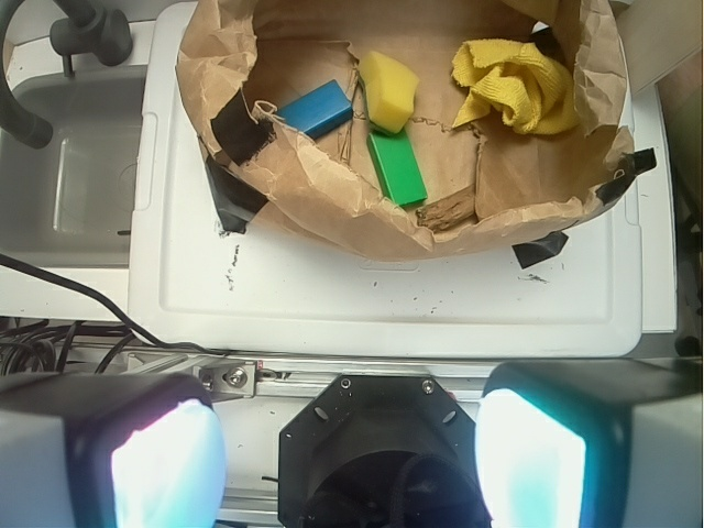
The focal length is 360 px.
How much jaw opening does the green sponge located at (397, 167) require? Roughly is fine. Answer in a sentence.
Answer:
The span of the green sponge located at (397, 167) from edge to edge is 3 centimeters.
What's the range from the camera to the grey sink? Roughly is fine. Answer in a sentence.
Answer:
Relative to the camera, the grey sink sits at a depth of 33 centimeters.
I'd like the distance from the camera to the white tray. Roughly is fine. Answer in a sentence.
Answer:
From the viewpoint of this photo, the white tray is 28 centimeters away.
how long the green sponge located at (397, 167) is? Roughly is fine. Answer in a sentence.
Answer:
The longest visible dimension of the green sponge located at (397, 167) is 6 centimeters.
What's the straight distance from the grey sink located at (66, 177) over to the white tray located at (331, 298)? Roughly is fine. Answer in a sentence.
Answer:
The distance from the grey sink to the white tray is 28 centimeters.
